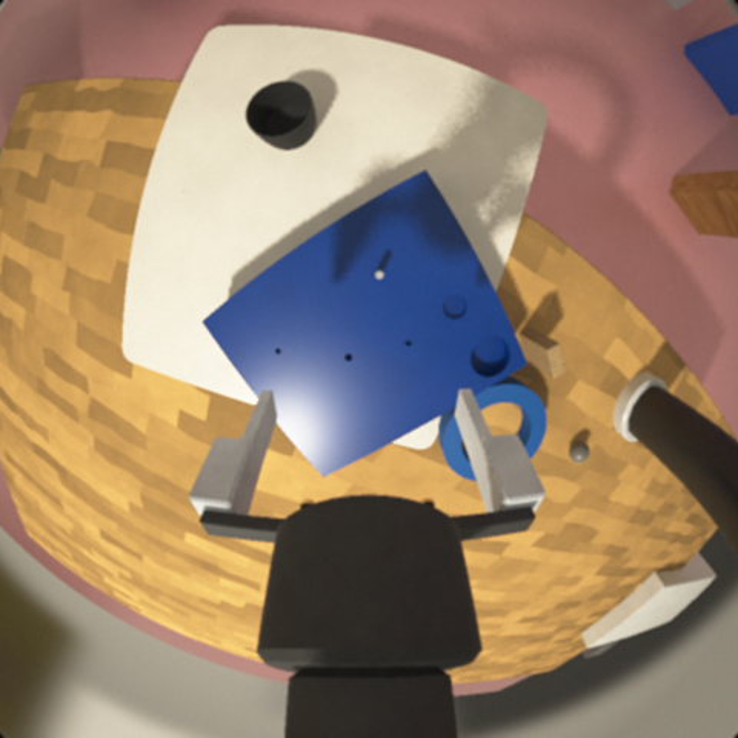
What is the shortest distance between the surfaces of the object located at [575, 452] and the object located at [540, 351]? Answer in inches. 5.2
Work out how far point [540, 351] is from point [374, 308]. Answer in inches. 5.8
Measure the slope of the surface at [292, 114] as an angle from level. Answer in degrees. 1
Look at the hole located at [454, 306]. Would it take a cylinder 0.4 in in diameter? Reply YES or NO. YES
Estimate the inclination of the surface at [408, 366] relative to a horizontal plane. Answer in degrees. 0
